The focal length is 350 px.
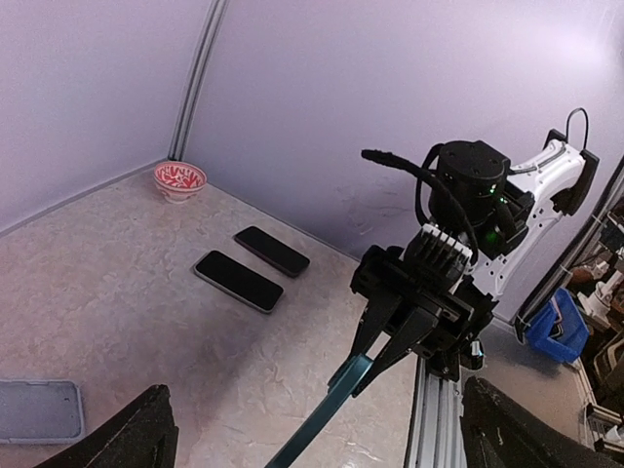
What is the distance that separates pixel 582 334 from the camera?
688 mm

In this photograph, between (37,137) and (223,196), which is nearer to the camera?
(37,137)

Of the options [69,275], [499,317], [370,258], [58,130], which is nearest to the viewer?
[370,258]

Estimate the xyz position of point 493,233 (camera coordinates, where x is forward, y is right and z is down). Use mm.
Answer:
(295, 170, -1)

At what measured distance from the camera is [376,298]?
0.251 metres

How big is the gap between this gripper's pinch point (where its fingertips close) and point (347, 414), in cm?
38.9

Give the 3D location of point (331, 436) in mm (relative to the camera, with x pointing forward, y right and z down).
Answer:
(391, 24, 259)

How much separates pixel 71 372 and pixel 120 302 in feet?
0.442

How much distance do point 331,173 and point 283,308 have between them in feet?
1.178

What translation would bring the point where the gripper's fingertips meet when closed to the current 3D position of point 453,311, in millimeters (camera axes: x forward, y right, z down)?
(151, 107, 8)

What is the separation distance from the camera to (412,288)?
249mm

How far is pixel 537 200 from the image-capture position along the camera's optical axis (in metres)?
0.349

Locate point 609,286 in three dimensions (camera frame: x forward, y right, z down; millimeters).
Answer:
(1005, 1182, 205)

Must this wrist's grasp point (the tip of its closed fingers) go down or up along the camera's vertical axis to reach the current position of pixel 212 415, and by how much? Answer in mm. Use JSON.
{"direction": "down", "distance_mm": 163}

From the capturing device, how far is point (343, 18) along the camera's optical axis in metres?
0.629

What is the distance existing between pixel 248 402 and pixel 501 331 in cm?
64.7

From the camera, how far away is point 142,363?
0.374 m

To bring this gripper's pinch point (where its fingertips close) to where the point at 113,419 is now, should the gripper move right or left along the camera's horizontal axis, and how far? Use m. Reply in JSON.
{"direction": "left", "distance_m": 0.052}

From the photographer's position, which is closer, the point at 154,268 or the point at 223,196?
the point at 154,268

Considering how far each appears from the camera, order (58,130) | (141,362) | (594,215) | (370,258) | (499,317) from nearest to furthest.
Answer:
(370,258)
(141,362)
(58,130)
(594,215)
(499,317)

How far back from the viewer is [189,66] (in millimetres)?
743

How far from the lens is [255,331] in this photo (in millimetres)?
497

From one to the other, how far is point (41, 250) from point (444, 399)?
701 mm

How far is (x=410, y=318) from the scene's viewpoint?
235 mm

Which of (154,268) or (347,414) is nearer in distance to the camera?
(347,414)

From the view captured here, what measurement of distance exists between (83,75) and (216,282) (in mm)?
439
